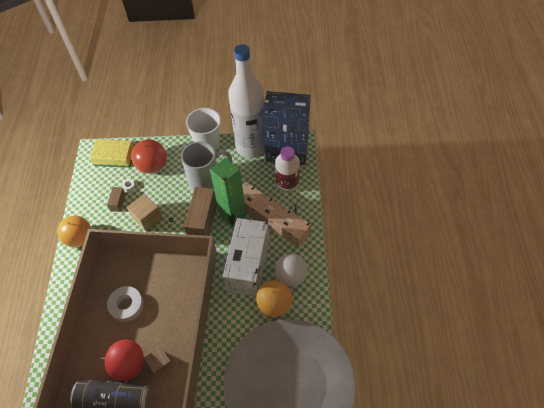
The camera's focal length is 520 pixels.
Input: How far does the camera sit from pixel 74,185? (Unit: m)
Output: 1.22 m
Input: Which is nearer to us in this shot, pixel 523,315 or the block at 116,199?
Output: the block at 116,199
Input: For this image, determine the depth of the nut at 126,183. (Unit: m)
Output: 1.21 m
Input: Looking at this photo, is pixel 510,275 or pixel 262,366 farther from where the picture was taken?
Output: pixel 510,275
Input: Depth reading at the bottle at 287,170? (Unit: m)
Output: 1.12 m
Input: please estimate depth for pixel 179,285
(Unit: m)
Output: 1.07 m
